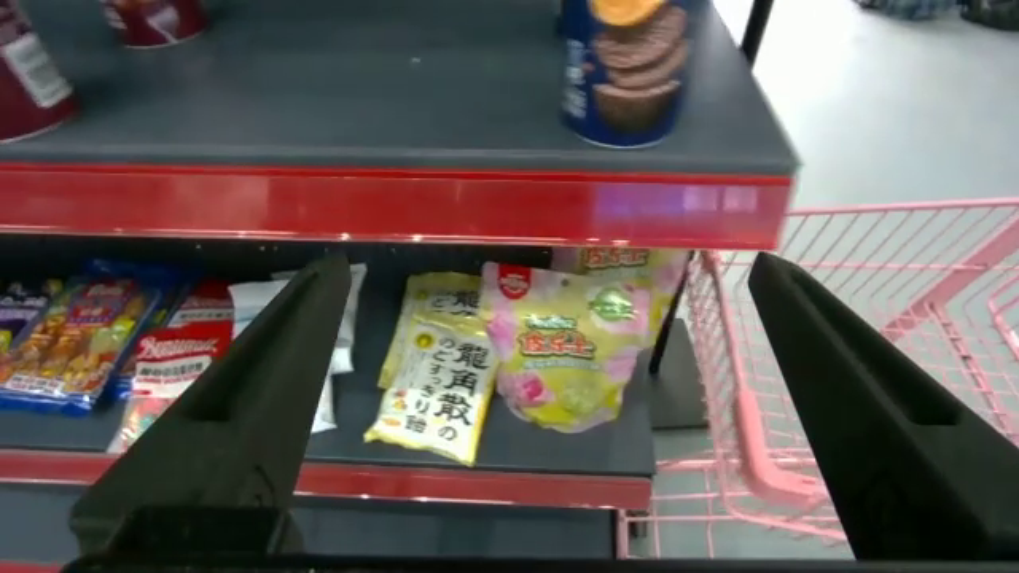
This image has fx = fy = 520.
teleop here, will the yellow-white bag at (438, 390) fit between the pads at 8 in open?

Yes.

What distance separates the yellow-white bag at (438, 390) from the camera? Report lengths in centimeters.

It's roughly 62.0 cm from the lens.

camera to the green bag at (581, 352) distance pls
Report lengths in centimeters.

Its depth is about 52.8 cm.

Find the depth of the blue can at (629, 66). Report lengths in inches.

It's about 9.5 in away.

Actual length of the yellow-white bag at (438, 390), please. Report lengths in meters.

0.174 m, roughly.

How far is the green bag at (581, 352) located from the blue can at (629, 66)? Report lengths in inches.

13.1 in

